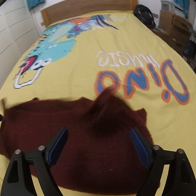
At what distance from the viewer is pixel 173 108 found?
208 mm

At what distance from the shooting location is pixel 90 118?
0.21 meters

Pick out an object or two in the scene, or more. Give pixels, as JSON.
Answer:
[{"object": "black bag", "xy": [144, 15]}]

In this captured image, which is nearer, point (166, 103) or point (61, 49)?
point (166, 103)

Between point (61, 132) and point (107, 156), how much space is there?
113mm

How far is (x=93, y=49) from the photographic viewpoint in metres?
0.43

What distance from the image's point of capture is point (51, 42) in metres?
0.65

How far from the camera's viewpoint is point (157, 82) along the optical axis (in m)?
0.27

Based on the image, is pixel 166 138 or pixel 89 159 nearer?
pixel 89 159

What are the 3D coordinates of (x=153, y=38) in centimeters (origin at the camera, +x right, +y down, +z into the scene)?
(41.9, -46.3, 51.3)

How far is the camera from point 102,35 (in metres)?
0.55

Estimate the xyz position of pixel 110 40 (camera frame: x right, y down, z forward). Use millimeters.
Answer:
(73, -352, 483)

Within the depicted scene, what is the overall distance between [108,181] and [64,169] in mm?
94

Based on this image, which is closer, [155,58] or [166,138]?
[166,138]

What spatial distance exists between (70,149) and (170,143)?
24.4 cm

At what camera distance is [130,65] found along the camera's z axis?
0.33 meters

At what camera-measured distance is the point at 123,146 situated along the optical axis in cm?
16.1

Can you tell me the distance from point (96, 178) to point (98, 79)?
0.28 metres
